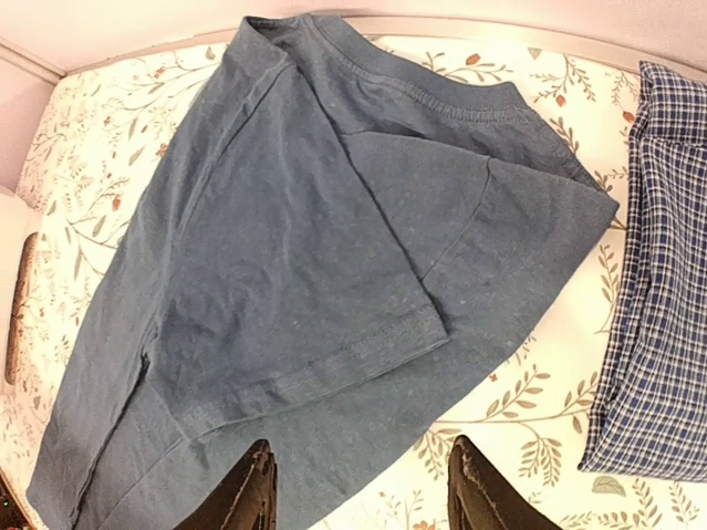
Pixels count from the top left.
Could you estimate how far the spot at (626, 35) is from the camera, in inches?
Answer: 7
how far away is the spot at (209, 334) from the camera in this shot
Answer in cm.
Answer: 24
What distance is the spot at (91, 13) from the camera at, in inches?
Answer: 12
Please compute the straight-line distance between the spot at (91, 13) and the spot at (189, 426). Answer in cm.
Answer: 45
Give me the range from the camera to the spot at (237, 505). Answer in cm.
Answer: 6
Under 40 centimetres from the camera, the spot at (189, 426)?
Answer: yes
